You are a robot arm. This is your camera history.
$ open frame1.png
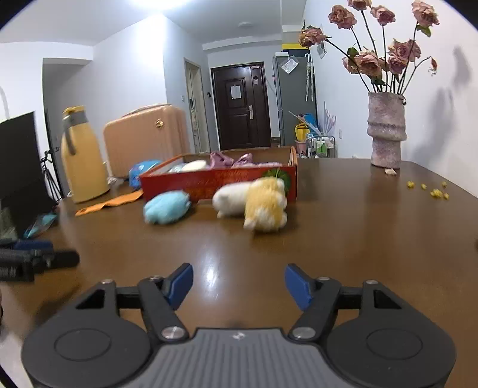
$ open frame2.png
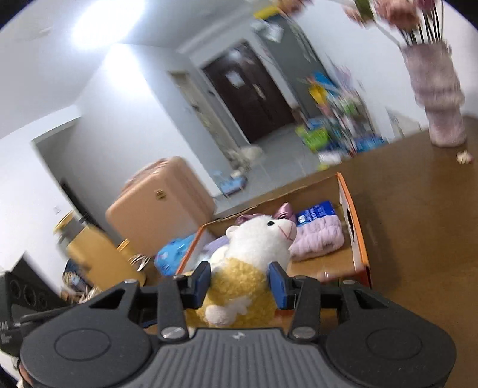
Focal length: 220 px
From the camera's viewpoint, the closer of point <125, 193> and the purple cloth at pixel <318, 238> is the purple cloth at pixel <318, 238>.
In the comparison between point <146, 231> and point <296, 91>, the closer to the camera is point <146, 231>.
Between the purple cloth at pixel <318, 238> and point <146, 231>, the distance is 50.4 cm.
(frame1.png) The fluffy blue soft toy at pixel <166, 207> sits 36.0 cm from the camera.
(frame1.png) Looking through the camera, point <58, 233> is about 38.4 cm away.
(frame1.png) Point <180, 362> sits 4.2 cm from the camera.
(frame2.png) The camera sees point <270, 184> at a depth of 258.3 cm.
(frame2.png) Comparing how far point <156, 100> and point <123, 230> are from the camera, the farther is point <156, 100>.
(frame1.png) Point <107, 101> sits 257.3 cm from the camera.
